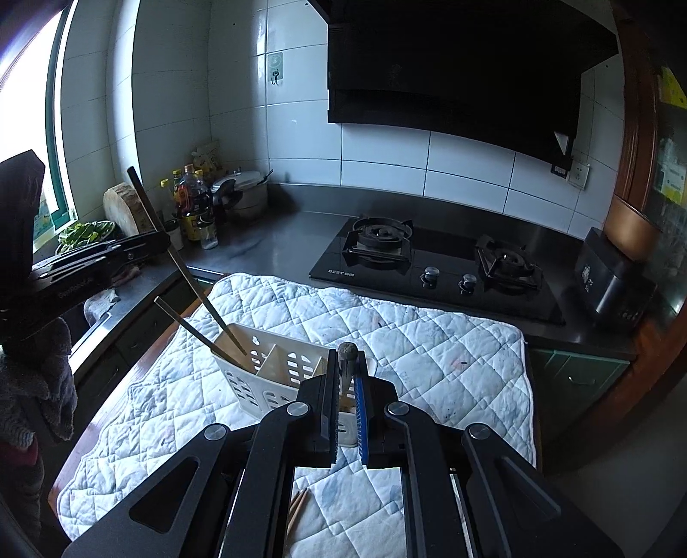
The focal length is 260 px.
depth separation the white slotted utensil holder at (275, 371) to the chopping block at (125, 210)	28.1cm.
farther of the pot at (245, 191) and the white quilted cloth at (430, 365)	The pot.
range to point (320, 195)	101.8cm.
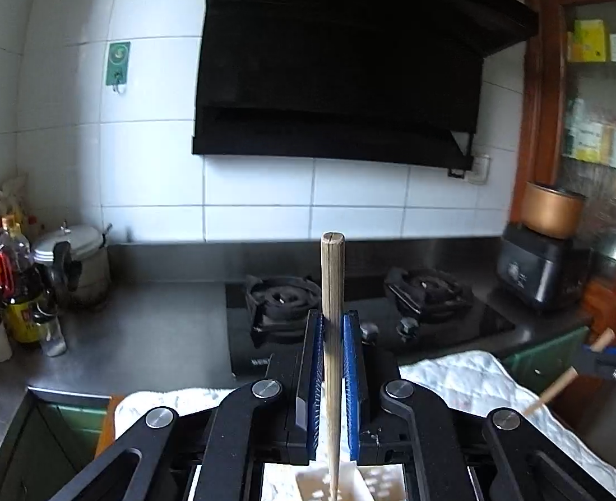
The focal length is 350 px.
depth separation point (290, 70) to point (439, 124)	16.1cm.
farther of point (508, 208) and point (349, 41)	Point (508, 208).
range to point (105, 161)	86.3cm.
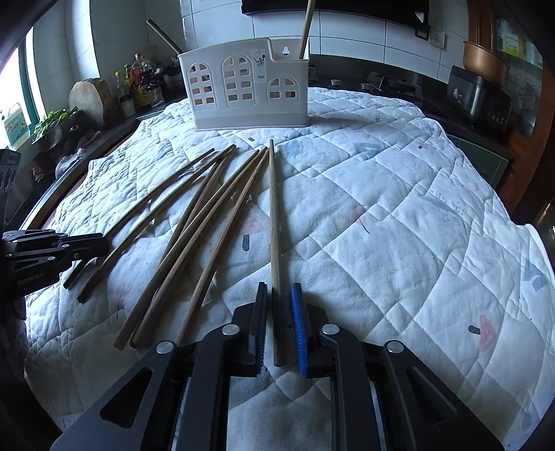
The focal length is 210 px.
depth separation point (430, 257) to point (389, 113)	21.8cm.
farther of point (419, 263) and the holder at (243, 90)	The holder at (243, 90).
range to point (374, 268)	13.3cm.
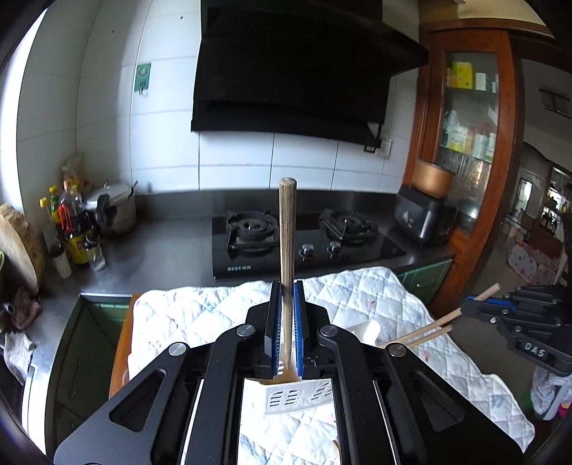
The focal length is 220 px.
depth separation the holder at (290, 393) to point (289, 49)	42.6cm.
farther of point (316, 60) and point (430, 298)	Point (430, 298).
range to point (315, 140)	97.5cm.
